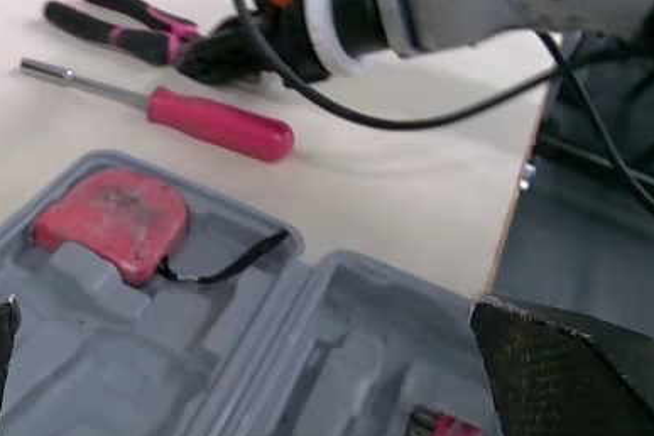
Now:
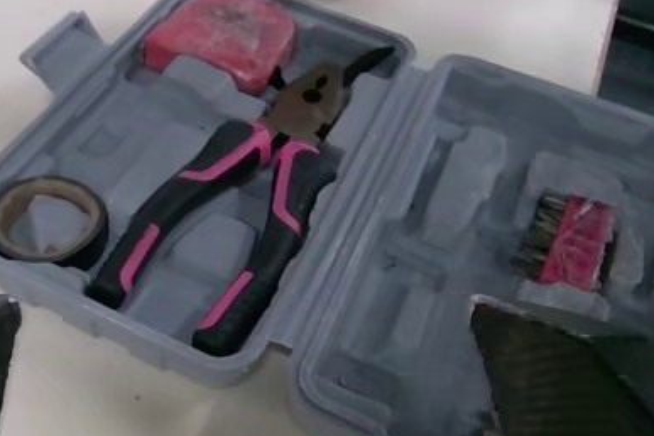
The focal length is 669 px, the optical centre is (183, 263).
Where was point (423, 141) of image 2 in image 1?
[299, 348]
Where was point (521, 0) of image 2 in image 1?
[423, 181]
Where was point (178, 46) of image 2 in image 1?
[66, 231]
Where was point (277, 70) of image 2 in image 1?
[165, 259]
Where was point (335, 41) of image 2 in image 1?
[228, 227]
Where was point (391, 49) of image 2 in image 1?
[282, 237]
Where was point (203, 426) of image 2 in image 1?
out of view
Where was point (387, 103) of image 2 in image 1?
[268, 303]
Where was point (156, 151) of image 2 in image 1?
[29, 349]
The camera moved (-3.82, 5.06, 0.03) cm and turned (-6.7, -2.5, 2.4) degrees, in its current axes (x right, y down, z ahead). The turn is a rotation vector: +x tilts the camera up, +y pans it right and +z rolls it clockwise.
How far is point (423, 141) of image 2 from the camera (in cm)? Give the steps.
In image 1: (299, 348)
Lens distortion: small
Without the rotation = (299, 348) rotated by (6.7, 2.5, -2.4) degrees = (330, 264)
Parallax in y = 264 - 141 = 123 px
Pixels from centre = 264 - 263 = 1 px
Depth = (focal length * move down - pixels from centre * move ahead) / parallax = (669 * 5.06 - 1 * 0.03) / 123 = (3385.14 - 0.03) / 123 = 3385.11 / 123 = 27.5 cm
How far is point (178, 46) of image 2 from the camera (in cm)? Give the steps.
In image 1: (66, 231)
Lens distortion: small
Without the rotation = (66, 231) rotated by (6.7, 2.5, -2.4) degrees = (92, 157)
Parallax in y = 157 - 46 = 111 px
Pixels from centre = 157 - 263 = -106 px
Depth = (focal length * move down - pixels from centre * move ahead) / parallax = (669 * 5.06 - (-106) * 0.03) / 111 = (3385.14 - (-3.18)) / 111 = 3388.32 / 111 = 30.5 cm
